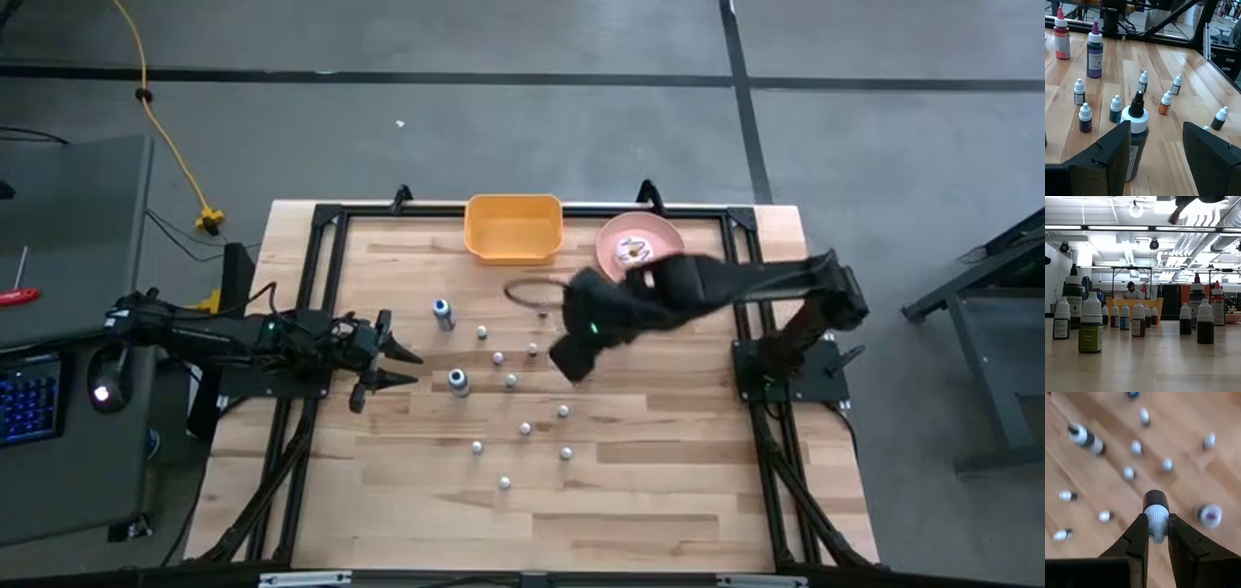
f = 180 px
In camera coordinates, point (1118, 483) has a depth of 37.7 cm.
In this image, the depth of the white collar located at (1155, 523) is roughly 10.3 cm.
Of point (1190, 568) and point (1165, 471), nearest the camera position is point (1190, 568).
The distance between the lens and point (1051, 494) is 40.4 cm.
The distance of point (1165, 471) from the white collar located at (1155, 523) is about 26.6 cm.
